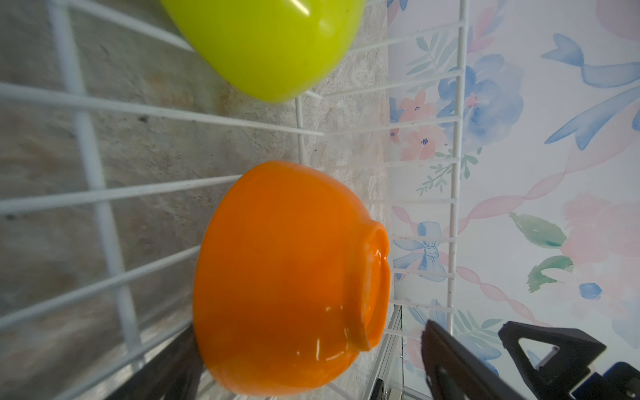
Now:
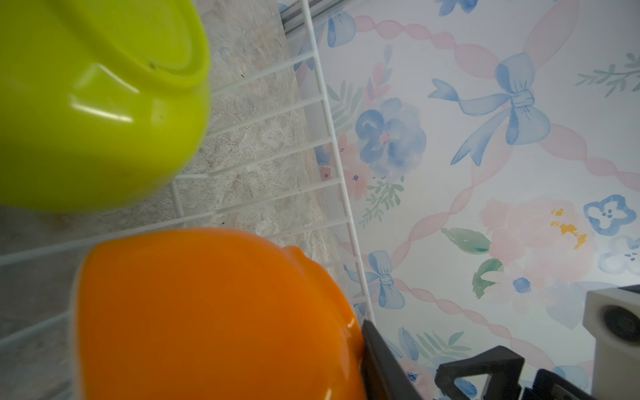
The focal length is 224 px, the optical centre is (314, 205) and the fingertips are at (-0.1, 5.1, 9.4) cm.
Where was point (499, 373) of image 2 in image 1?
[571, 349]
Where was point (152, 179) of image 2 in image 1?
[305, 80]
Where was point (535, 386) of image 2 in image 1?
[608, 374]
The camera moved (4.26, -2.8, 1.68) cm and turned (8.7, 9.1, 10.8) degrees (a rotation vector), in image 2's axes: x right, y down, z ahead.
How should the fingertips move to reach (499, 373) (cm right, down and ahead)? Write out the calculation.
In image 1: (571, 349)
Lens distortion: small
With the camera's turn undone = (571, 349) rotated by (-8.7, -9.1, -10.8) degrees = (541, 327)
Disparity in y = 327 − 373 = -46 px
Pixels from centre = 327 − 205 = 122 px
Depth = (focal length × move down − pixels from centre × move ahead) ÷ disparity = (224 × (-2.8) − 122 × 1.68) ÷ (-46) = (-627.2 − 204.96) ÷ (-46) = -832.16 ÷ (-46) = 18.1 cm
Right of the camera ≈ 15.0 cm
Down from the camera ≈ 12.7 cm
From the fingertips = (right, down, depth) − fingertips = (15.0, 12.7, 18.1) − (-0.1, 5.1, 9.4) = (15.1, 7.6, 8.7) cm
Between the fingers? no
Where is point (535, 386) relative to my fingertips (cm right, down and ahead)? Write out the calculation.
In image 1: (608, 374)
Lens distortion: small
With the camera's turn undone = (608, 374) rotated by (-8.7, -9.1, -10.8) degrees = (575, 341)
Disparity in y = 341 − 386 = -45 px
Pixels from centre = 341 − 205 = 136 px
Depth = (focal length × move down − pixels from centre × move ahead) ÷ disparity = (224 × (-2.8) − 136 × 1.68) ÷ (-45) = (-627.2 − 228.48) ÷ (-45) = -855.68 ÷ (-45) = 19.0 cm
Right of the camera ≈ 18.8 cm
Down from the camera ≈ 14.4 cm
From the fingertips = (right, down, depth) − fingertips = (18.8, 14.4, 19.0) − (-0.1, 5.1, 9.4) = (18.9, 9.3, 9.6) cm
Between the fingers? no
